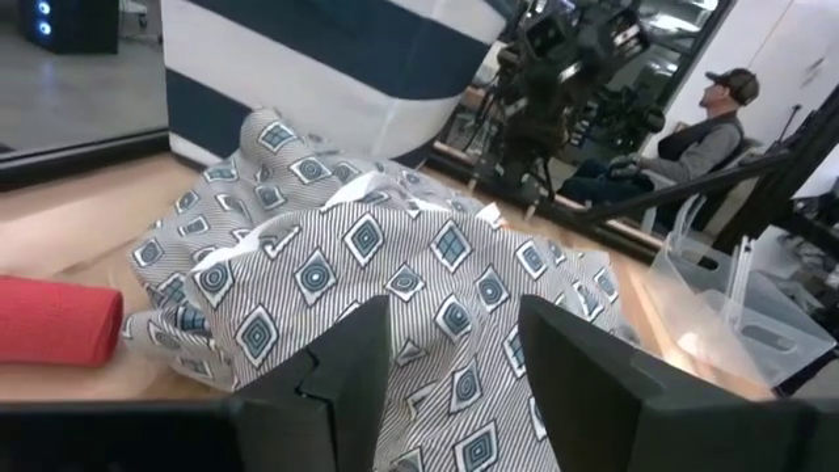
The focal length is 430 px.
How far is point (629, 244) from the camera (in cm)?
71.7
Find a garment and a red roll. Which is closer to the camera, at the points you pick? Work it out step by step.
Garment: at (281, 244), depth ≈ 16.8 cm
Red roll: at (59, 316), depth ≈ 20.6 cm
Compare the depths: 16.8 < 20.6
Closer to the camera: garment
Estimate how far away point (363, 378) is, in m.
0.07
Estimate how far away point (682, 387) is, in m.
0.06
